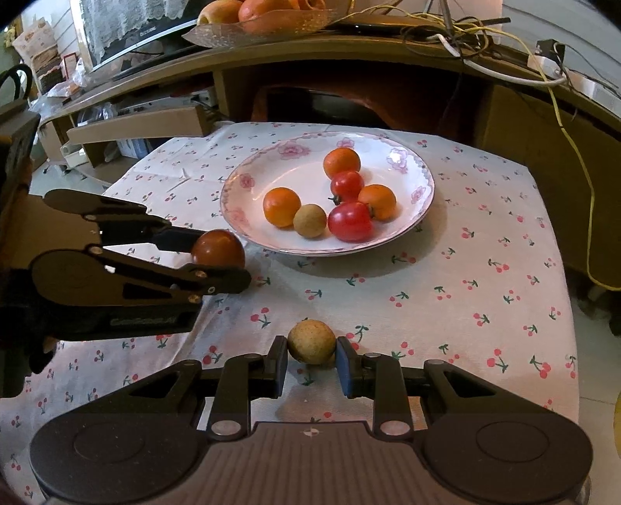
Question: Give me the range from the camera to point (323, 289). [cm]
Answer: 20.2

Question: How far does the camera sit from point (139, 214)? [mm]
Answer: 170

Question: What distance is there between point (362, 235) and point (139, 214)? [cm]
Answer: 15.9

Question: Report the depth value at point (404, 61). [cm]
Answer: 27.2

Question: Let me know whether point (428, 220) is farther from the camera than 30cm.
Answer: No.

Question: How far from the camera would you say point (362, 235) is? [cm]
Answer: 20.2

